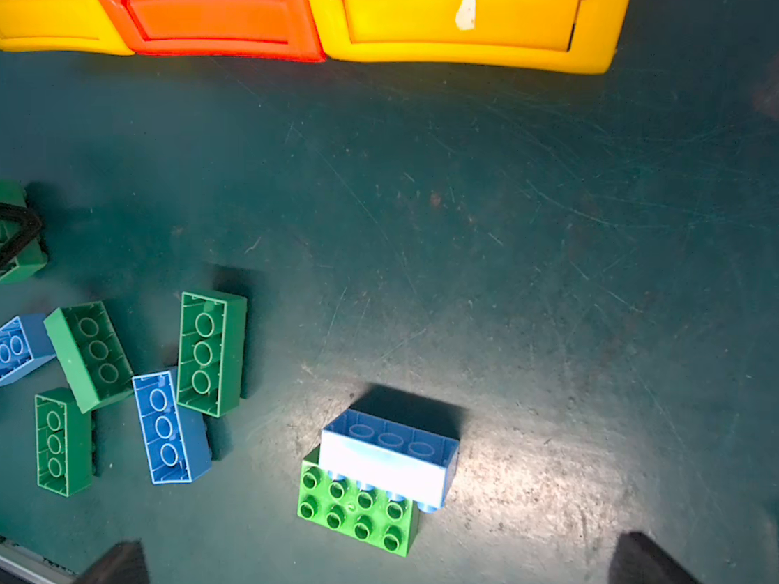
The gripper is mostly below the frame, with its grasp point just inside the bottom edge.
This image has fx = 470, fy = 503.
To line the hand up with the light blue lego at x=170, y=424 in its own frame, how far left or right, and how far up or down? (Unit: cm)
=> 11.0 cm left / 10.0 cm down
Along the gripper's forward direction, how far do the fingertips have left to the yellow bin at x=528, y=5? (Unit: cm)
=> 13.5 cm
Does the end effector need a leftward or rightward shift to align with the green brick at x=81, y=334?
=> left
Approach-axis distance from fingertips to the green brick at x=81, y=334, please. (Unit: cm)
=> 20.4 cm
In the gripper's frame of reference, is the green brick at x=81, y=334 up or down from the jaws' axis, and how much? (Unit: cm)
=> 6.6 cm down
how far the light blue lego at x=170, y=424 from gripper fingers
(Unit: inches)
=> 8.6 in
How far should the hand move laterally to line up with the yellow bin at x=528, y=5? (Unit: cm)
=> 6.4 cm right
